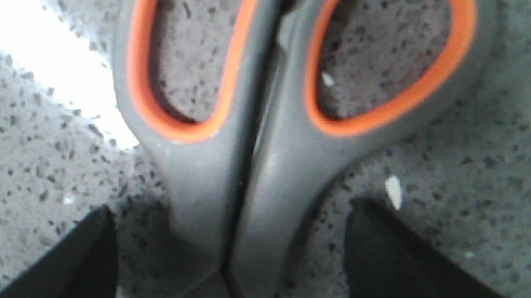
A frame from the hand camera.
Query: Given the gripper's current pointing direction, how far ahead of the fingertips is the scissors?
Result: 9 millimeters
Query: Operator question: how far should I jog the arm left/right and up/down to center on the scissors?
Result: right 2 millimeters, then up 12 millimeters
